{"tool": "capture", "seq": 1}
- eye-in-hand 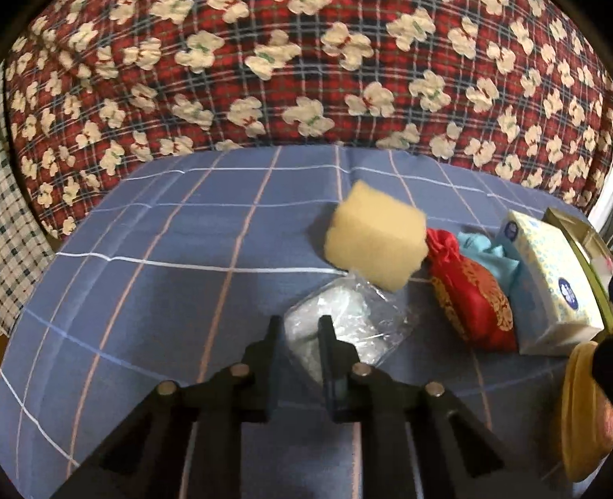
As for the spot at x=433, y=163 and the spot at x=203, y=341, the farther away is the spot at x=433, y=163.
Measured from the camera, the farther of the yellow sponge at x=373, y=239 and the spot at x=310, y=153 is the spot at x=310, y=153.
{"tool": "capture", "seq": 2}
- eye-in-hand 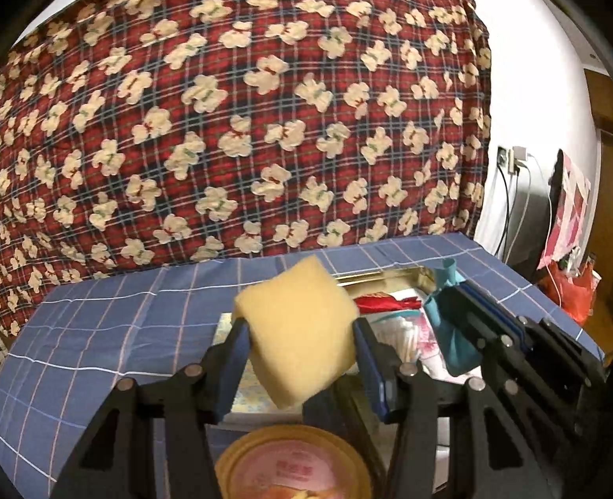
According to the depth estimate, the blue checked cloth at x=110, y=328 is 280 millimetres from the camera.
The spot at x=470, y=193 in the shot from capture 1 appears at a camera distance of 294 millimetres.
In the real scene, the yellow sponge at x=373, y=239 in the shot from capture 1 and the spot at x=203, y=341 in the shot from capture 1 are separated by 124 millimetres, point to point.
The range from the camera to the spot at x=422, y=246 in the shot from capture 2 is 541 millimetres.
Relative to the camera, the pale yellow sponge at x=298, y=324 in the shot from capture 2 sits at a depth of 108 millimetres.
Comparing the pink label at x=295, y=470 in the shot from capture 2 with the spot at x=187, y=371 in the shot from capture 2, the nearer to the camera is the spot at x=187, y=371 in the shot from capture 2.
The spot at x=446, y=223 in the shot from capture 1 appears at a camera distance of 231 millimetres.
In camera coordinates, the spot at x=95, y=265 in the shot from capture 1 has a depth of 176 millimetres.
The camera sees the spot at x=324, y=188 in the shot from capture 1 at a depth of 266 millimetres.
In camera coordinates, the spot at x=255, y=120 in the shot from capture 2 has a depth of 371 millimetres.
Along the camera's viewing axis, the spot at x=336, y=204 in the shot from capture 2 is 508 millimetres out.
